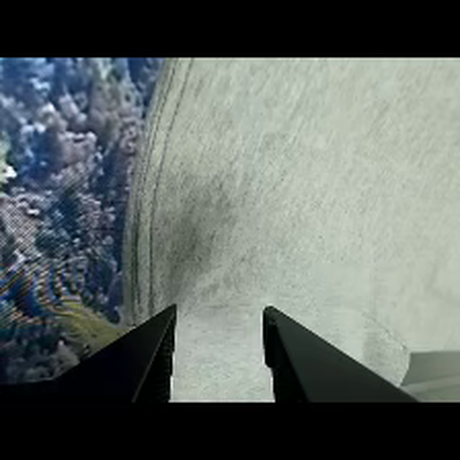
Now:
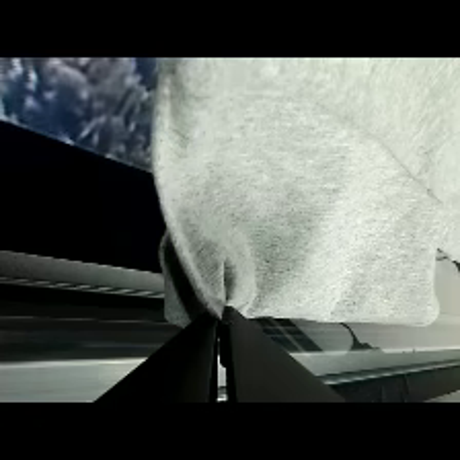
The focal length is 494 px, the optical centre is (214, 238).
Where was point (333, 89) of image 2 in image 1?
[275, 292]
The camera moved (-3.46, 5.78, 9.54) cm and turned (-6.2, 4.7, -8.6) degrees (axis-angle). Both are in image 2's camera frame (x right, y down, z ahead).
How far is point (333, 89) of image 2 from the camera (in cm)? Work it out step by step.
Match in image 1: (275, 292)
Lens distortion: small
With the camera's turn undone = (275, 292) rotated by (6.2, -4.7, 8.6) degrees = (229, 244)
Disparity in y = 244 - 89 = 155 px
Pixels from centre = 244 - 238 = 6 px
Depth = (focal length * move down - pixels from centre * move ahead) / disparity = (494 * 5.78 - 6 * 9.54) / 155 = (2855.32 - 57.24) / 155 = 2798.08 / 155 = 18.1 cm
